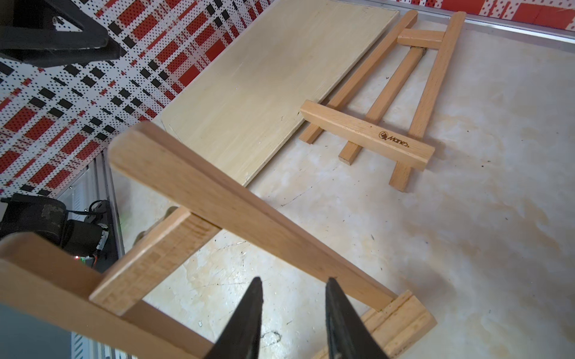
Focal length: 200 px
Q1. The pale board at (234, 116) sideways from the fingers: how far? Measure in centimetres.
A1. left 12.3

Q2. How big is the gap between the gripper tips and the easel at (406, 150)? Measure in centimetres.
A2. 21.3

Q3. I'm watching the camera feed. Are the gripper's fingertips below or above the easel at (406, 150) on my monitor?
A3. Below.

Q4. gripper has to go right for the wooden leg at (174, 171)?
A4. Nope.

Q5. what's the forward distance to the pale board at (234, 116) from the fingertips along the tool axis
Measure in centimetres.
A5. 38.2

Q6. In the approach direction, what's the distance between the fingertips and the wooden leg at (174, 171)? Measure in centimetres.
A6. 0.9

